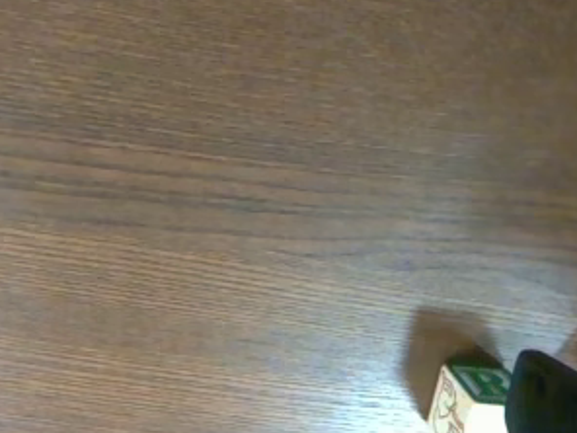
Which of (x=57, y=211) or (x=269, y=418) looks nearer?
(x=57, y=211)

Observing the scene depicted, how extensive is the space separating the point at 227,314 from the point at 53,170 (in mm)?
88

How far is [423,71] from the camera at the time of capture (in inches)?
9.37

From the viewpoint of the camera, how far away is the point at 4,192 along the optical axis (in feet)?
0.73

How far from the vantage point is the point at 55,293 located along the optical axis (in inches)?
9.35

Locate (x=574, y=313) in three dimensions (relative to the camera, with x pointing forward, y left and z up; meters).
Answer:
(0.283, -0.119, -0.040)

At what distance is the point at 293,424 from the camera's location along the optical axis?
27.5 cm

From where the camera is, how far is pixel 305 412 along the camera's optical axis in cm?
27.4

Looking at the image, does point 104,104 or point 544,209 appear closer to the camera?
point 104,104

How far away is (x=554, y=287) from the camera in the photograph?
0.28 m

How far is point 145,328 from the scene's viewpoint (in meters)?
0.25

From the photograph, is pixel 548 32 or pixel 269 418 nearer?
pixel 548 32

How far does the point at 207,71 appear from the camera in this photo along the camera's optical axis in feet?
0.73

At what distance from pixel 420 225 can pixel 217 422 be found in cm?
11.6

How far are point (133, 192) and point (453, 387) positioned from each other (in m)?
0.15

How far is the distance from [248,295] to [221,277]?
13 millimetres

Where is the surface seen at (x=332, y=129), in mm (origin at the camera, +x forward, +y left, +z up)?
(238, -16, 33)

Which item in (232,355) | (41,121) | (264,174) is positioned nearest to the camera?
(41,121)

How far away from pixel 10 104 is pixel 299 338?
14.4 cm

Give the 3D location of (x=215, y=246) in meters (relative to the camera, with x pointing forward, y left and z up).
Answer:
(0.244, 0.029, -0.011)

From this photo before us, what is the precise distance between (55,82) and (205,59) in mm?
54

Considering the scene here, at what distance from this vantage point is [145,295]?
0.803 ft

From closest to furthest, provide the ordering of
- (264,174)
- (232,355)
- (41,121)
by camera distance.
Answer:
(41,121), (264,174), (232,355)
